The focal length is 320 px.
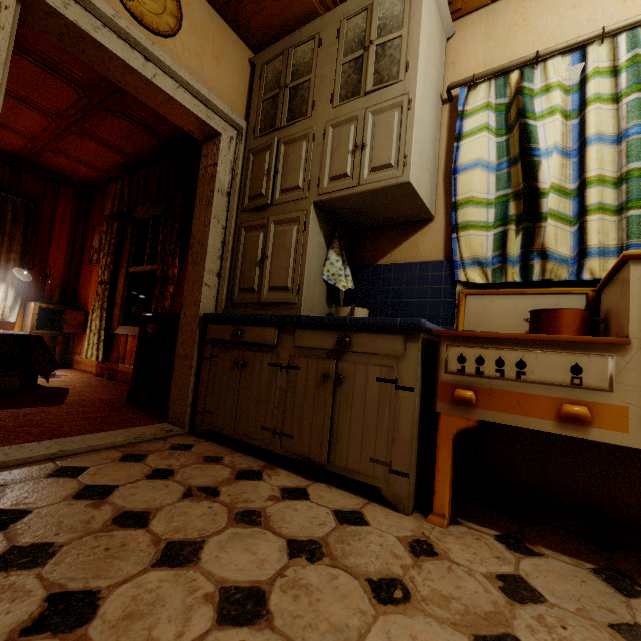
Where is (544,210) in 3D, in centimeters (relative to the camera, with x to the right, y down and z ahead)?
(114, -56, 163)

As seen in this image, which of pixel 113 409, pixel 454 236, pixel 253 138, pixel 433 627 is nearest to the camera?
pixel 433 627

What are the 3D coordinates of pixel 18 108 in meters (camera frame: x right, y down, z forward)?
(-3.28, -2.30, 3.48)

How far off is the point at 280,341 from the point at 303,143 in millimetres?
1303

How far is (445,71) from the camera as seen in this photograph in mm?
2154

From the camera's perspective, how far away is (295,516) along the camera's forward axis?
123 cm

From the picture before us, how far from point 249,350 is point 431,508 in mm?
1229

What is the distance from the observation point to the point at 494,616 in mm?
834

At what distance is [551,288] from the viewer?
1630 millimetres

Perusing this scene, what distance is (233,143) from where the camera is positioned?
2.40 meters

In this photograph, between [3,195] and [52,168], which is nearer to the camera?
[3,195]

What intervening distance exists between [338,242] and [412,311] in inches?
26.4

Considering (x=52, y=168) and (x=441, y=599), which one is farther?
(x=52, y=168)

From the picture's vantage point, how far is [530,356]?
3.79 ft

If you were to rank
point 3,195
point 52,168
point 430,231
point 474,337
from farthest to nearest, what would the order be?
1. point 52,168
2. point 3,195
3. point 430,231
4. point 474,337

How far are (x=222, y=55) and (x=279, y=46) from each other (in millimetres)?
418

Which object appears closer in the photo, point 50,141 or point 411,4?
point 411,4

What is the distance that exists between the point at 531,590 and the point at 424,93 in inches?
88.3

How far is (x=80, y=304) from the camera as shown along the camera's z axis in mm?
4973

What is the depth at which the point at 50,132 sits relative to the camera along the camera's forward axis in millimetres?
3867

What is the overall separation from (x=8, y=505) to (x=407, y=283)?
2116mm

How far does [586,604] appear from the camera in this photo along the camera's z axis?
0.91 metres

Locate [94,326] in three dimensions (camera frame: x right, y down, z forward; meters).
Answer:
(-3.03, 0.07, 4.30)
